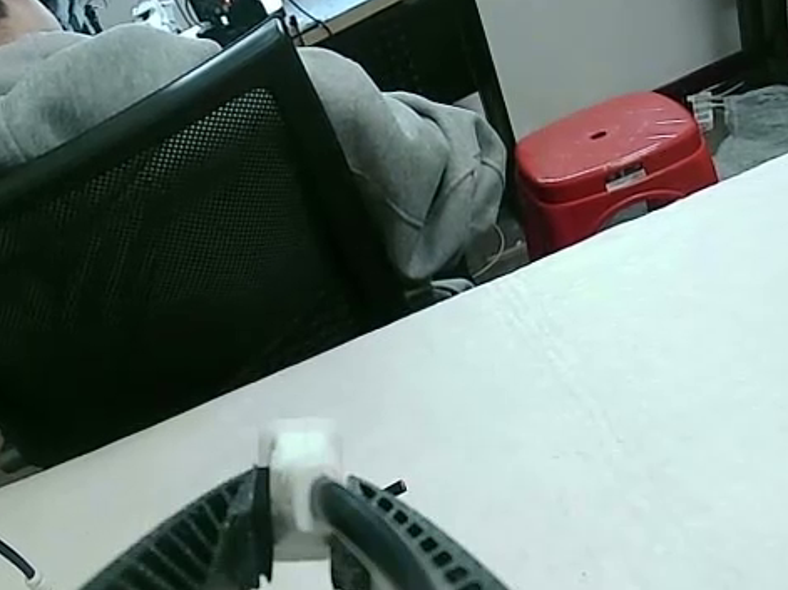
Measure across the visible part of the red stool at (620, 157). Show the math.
Real size ≈ 22.8 cm
Opposite edges: (519, 201), (698, 125)
Apparent size = sqrt((698 - 519)^2 + (201 - 125)^2) = 194 px
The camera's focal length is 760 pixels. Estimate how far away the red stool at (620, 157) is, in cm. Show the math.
Depth = focal length * real size / apparent size = 760 * 22.8 / 194 = 89.3 cm
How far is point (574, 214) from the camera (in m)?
0.927
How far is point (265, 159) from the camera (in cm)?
53.4
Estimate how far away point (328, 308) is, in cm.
64.6
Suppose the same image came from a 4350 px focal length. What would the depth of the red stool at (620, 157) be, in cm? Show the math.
Depth = focal length * real size / apparent size = 4350 * 22.8 / 194 = 511.2 cm
